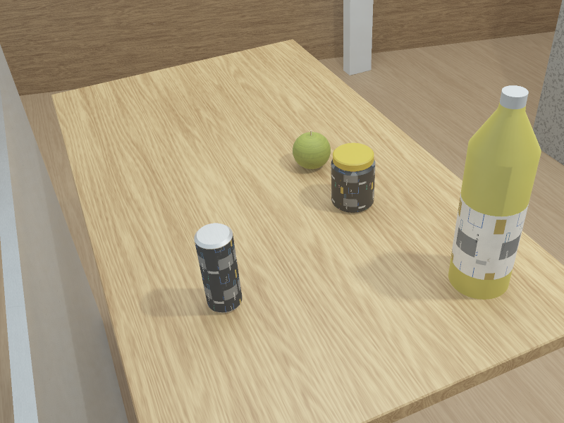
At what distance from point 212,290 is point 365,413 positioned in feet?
0.880

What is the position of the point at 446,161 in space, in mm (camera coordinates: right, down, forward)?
(711, -218, 2581)

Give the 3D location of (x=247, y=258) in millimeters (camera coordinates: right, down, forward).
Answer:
(-55, 76, 969)

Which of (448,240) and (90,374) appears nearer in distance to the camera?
(448,240)

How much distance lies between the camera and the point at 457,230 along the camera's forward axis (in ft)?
2.759

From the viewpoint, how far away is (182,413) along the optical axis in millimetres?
751

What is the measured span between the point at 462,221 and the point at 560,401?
109.8cm

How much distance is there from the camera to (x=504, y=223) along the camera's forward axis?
779 mm

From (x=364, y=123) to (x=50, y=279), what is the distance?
0.702 meters

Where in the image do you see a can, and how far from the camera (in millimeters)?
[218, 267], 818 millimeters

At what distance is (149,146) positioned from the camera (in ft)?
4.136

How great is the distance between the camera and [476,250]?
32.25 inches

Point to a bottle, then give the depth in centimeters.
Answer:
[494,199], 75.8 centimeters

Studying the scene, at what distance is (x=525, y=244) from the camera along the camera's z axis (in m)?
0.953

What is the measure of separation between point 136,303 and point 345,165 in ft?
1.306

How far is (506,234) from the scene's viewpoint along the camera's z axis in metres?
0.792

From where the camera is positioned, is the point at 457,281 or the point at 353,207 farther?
the point at 353,207

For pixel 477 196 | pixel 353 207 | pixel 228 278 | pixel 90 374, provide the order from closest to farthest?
pixel 477 196 < pixel 228 278 < pixel 353 207 < pixel 90 374

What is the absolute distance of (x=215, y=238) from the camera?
806mm

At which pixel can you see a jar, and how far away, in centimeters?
(352, 178), 99.1 centimeters
